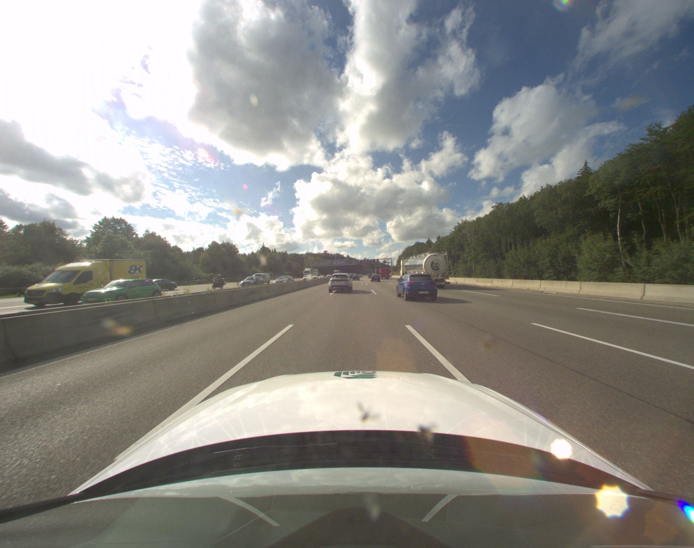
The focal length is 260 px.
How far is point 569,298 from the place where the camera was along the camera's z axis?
47.0ft

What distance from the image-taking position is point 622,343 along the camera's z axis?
210 inches

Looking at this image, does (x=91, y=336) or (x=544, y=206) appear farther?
(x=544, y=206)

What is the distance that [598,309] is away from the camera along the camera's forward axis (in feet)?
33.0

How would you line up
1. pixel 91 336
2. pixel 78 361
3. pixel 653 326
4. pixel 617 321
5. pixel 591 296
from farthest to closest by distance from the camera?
1. pixel 591 296
2. pixel 617 321
3. pixel 653 326
4. pixel 91 336
5. pixel 78 361

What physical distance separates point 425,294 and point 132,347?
433 inches

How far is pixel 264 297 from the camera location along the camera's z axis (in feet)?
57.5

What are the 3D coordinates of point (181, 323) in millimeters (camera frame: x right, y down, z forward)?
(-5582, 1635, 8488)

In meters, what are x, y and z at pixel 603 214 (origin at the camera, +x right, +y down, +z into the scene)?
(45.93, -10.51, 47.50)

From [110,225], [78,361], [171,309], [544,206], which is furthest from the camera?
[110,225]

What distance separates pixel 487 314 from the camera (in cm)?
944

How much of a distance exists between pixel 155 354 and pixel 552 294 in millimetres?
20223

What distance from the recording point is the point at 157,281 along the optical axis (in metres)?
17.2

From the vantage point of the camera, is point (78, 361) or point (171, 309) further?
point (171, 309)

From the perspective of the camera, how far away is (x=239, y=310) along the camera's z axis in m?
11.5

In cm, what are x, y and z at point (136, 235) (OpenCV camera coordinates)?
(-4915, -826, 5917)

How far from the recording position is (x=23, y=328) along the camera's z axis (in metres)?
5.05

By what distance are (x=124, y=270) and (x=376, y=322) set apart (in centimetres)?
1986

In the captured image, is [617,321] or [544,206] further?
[544,206]

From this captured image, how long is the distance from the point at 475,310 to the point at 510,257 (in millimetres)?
48066

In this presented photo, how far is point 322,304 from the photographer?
1311 cm

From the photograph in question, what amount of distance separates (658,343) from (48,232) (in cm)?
7893

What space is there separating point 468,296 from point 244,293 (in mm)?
13700
